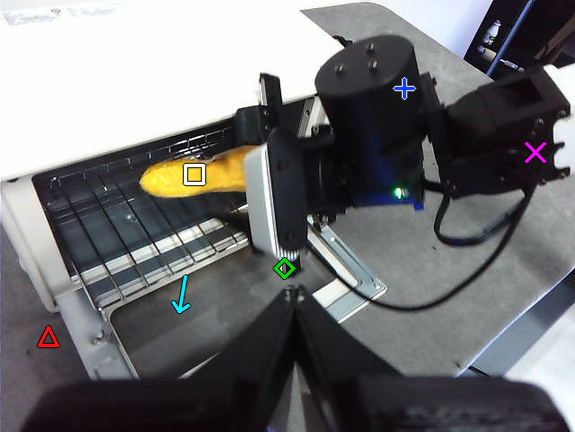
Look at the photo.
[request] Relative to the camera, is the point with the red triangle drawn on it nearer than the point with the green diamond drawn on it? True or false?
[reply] false
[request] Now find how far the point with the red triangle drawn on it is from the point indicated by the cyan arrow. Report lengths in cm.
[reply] 12.1 centimeters
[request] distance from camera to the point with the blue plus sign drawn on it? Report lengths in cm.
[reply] 22.3 centimeters
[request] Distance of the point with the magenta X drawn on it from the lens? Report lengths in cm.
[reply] 23.4 centimeters
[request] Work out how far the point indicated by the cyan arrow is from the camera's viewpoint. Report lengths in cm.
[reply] 43.1 centimeters
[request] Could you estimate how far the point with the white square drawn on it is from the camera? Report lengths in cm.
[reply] 32.3 centimeters
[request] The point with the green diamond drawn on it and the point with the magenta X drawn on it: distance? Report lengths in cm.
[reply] 16.7 centimeters
